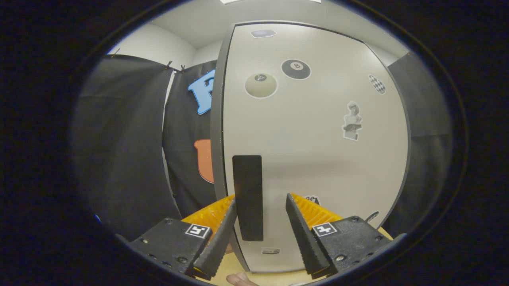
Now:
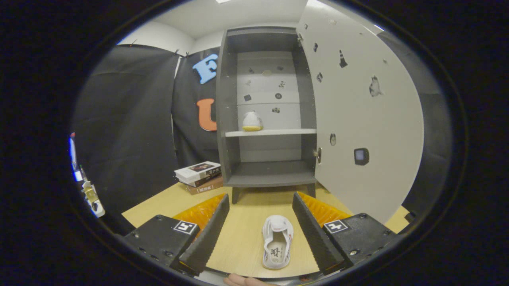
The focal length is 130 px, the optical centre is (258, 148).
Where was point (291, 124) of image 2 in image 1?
hidden
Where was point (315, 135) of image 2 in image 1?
hidden
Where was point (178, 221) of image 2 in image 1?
on the gripper
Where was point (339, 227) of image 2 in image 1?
on the gripper
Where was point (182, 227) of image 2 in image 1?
on the gripper
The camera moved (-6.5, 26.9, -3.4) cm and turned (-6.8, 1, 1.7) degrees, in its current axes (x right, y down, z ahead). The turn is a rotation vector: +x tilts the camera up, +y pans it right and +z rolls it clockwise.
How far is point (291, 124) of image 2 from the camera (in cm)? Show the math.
Match in image 1: hidden, so can't triangulate
Depth ≈ 67.8 cm
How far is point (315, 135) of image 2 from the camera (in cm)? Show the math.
Match in image 1: hidden, so can't triangulate
Depth ≈ 45.1 cm
